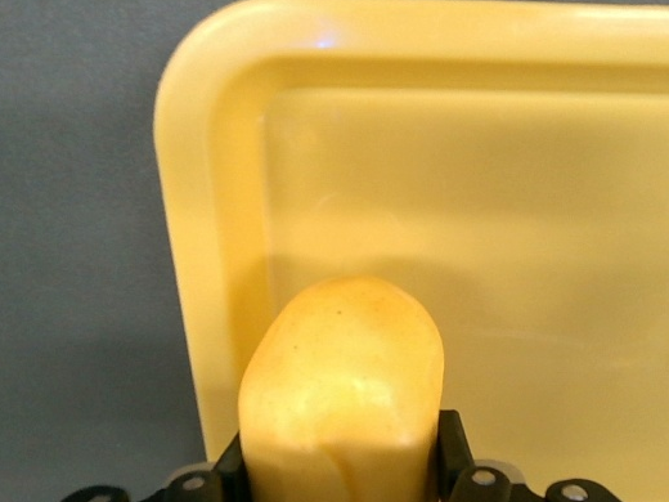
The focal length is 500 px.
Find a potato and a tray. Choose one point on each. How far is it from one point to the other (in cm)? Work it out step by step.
Potato: pixel (341, 420), depth ≈ 12.2 cm
Tray: pixel (214, 148), depth ≈ 13.9 cm
Offset across the image ≈ 8.0 cm
Depth offset = 13.9 - 12.2 = 1.7 cm
Distance = sqrt(offset across the image^2 + depth offset^2) = sqrt(8.0^2 + 1.7^2) = 8.2 cm
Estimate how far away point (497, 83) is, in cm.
15.6
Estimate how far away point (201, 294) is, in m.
0.153
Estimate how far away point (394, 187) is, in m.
0.170
